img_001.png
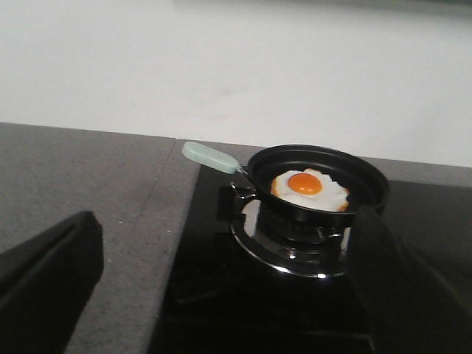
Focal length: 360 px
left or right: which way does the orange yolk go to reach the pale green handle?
left

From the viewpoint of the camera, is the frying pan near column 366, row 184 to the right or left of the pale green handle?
right

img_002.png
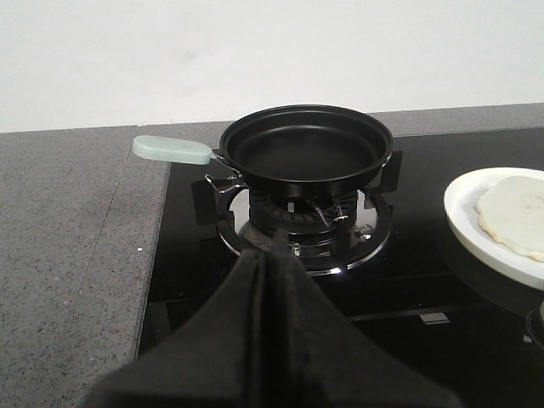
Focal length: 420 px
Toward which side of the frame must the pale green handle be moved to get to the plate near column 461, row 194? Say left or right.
right

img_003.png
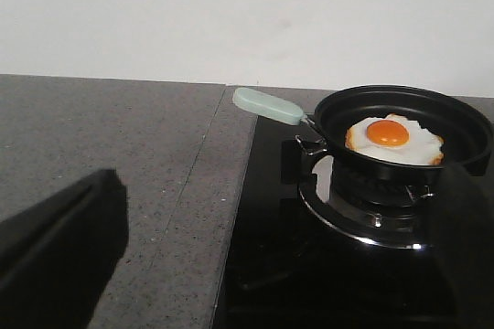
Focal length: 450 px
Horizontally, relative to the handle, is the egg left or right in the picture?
right

